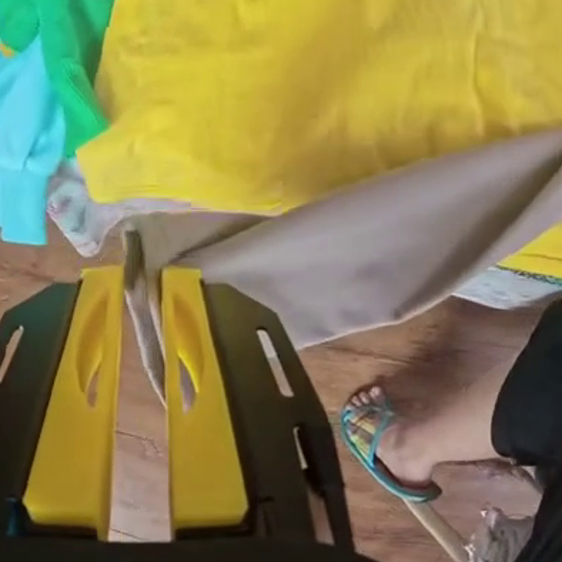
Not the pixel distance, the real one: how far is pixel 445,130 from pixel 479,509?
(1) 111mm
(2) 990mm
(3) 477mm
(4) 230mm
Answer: 2
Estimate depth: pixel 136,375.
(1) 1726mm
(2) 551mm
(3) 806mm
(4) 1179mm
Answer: 3
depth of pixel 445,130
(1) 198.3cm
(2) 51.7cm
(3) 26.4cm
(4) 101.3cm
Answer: 3
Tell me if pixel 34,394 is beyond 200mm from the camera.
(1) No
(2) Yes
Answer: 1
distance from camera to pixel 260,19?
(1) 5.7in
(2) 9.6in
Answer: 2
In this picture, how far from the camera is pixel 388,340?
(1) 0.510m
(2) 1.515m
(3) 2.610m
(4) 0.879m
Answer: 4
